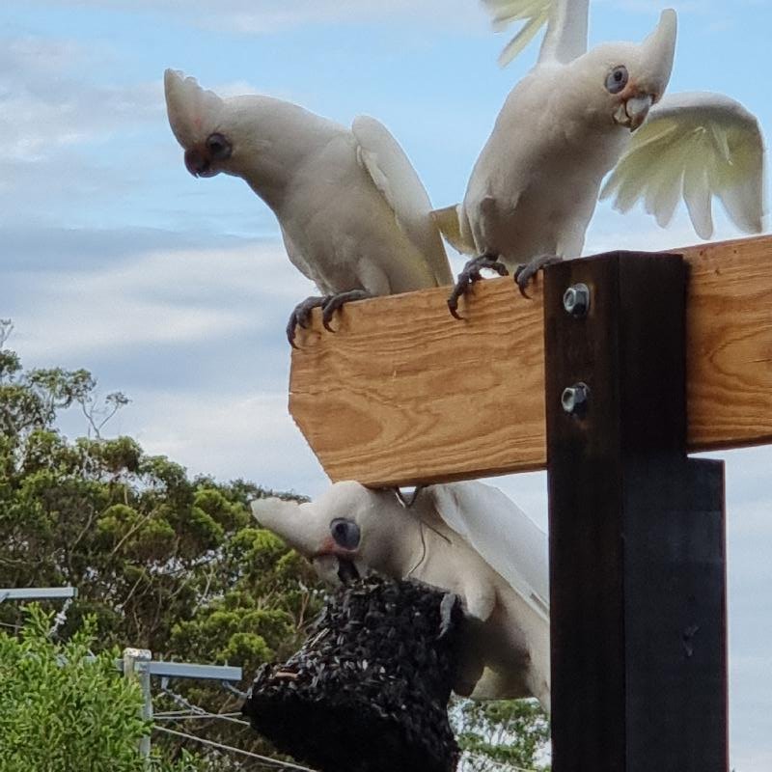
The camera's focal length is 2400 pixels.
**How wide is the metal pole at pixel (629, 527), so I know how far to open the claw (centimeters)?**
around 10.7 centimeters

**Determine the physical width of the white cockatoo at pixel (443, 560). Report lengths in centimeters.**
around 15.1 centimeters

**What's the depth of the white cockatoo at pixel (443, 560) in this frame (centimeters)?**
around 175.7 centimeters

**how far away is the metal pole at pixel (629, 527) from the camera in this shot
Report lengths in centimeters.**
around 148.7 centimeters

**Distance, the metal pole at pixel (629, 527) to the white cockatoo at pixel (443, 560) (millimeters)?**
around 294 millimeters

